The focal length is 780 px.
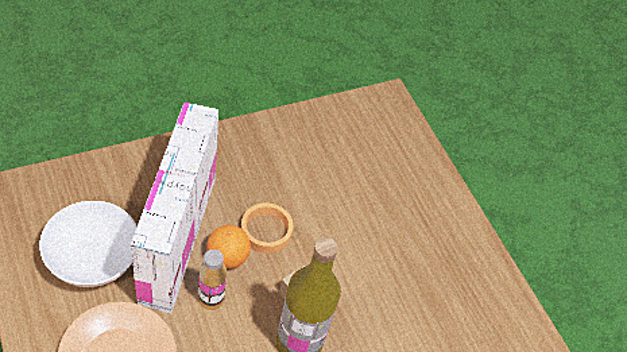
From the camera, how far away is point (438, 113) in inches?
112.10

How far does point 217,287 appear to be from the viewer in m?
1.228

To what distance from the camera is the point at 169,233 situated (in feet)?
3.732

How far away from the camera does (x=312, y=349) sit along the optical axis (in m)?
1.210

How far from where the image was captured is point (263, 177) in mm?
1467

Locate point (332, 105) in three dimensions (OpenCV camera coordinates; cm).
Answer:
(3.6, -14.1, 159.8)

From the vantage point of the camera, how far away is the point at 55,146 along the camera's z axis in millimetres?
2543

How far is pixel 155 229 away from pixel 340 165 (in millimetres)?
477

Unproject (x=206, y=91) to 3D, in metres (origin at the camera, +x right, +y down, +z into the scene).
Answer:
(-0.380, -0.304, 2.777)

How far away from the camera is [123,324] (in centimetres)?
124.0

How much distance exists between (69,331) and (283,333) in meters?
0.346

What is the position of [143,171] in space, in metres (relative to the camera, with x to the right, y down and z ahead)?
(-0.318, -0.009, 1.438)

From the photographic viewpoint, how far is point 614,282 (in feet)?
8.243

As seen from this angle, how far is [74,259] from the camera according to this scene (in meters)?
1.302
